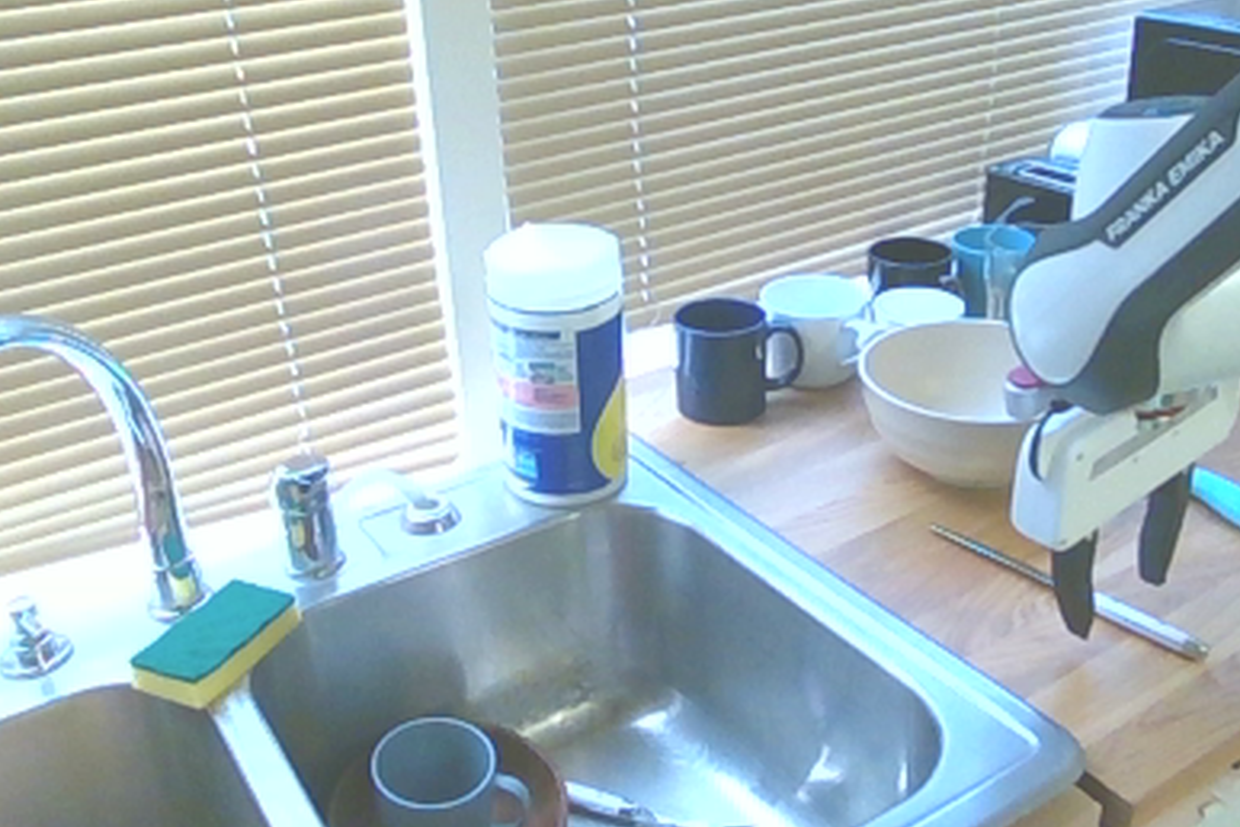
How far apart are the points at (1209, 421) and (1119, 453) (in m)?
0.097
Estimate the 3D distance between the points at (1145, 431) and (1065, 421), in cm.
7.3
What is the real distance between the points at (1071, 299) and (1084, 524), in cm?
21.0
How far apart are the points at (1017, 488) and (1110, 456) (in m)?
0.062
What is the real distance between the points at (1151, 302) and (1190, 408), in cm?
27.4
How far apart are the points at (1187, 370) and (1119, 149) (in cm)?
14.2
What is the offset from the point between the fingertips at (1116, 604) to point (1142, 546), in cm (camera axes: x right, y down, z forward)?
2.5, -3.6, 1.7
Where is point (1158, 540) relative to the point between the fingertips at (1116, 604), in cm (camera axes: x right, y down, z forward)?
3.0, -4.3, 0.4
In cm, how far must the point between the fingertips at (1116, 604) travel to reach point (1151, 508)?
6.9
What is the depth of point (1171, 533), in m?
0.852
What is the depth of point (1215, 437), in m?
0.837
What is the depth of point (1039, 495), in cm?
74.9
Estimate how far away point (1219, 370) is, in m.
0.630
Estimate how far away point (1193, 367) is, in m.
0.622
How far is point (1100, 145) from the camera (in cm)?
70.9
